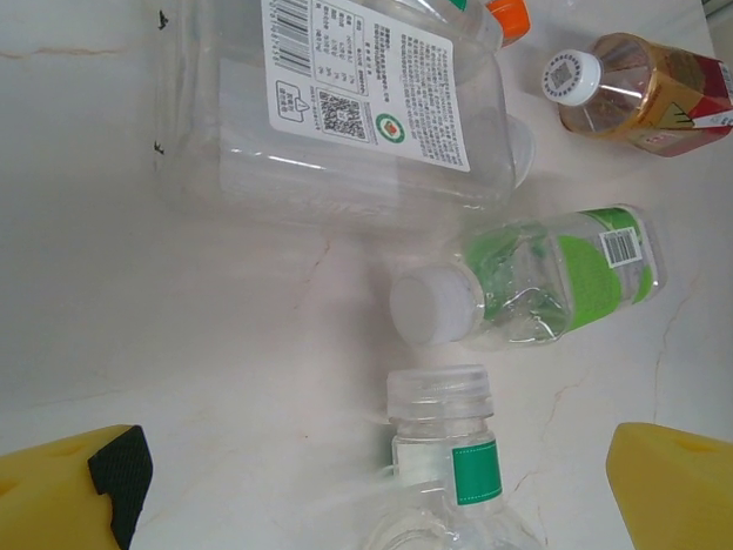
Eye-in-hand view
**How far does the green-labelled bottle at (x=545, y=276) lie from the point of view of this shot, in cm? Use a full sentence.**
The depth of the green-labelled bottle at (x=545, y=276) is 19.5 centimeters.

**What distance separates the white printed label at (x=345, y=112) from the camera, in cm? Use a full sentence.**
In this image, the depth of the white printed label at (x=345, y=112) is roughly 15.6 centimeters.

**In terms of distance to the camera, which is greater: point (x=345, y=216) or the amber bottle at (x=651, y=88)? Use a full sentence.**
Of point (x=345, y=216) and the amber bottle at (x=651, y=88), the camera is farther from the amber bottle at (x=651, y=88).

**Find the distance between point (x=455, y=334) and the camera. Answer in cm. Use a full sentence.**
From where the picture was taken, point (x=455, y=334) is about 18.3 centimeters away.

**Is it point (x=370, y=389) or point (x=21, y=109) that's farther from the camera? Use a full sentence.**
Comparing how far point (x=370, y=389) and point (x=21, y=109) are from the camera, the farther is point (x=370, y=389).

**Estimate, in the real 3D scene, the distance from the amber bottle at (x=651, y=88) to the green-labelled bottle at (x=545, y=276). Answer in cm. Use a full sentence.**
As the crow flies, the amber bottle at (x=651, y=88) to the green-labelled bottle at (x=545, y=276) is 17.2 centimeters.

